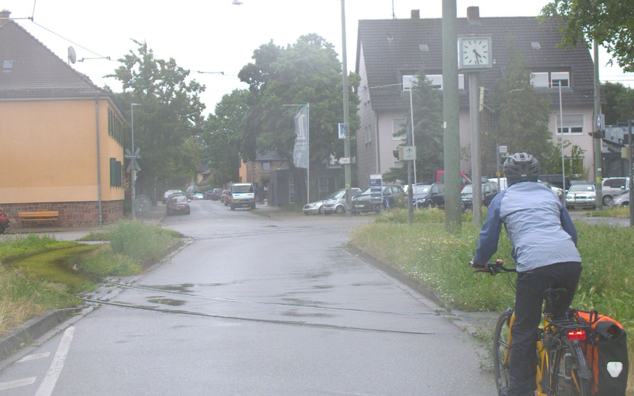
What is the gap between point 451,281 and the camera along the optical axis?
16.7 m

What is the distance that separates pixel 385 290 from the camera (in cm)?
1812

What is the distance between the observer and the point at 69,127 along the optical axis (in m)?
64.6

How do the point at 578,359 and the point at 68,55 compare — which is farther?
the point at 68,55

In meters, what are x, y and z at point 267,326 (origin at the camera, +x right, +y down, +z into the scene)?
(-0.54, 1.37, 13.51)

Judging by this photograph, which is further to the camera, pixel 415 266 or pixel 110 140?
pixel 110 140

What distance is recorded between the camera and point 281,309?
609 inches

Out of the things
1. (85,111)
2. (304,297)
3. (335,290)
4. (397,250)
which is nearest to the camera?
(304,297)

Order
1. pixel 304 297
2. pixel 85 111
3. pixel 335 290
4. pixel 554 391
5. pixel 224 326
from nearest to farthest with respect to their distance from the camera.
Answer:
pixel 554 391 < pixel 224 326 < pixel 304 297 < pixel 335 290 < pixel 85 111

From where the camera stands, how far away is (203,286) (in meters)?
19.7

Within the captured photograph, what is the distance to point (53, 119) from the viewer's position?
64491 mm

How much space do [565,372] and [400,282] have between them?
13.2m

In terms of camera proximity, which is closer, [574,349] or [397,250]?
[574,349]

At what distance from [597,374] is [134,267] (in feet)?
56.1

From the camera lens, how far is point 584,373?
6.78 meters

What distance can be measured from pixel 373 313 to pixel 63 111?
51965 mm

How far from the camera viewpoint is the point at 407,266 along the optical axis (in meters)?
21.1

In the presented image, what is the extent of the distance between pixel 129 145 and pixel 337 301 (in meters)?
59.4

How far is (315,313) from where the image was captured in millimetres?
14875

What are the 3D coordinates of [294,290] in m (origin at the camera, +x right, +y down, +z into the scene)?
(-0.33, 1.36, 18.69)

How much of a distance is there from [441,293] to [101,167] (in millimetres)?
50339

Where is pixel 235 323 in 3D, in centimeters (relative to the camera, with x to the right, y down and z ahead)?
(-91, 139, 1408)

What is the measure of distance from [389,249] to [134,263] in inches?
245
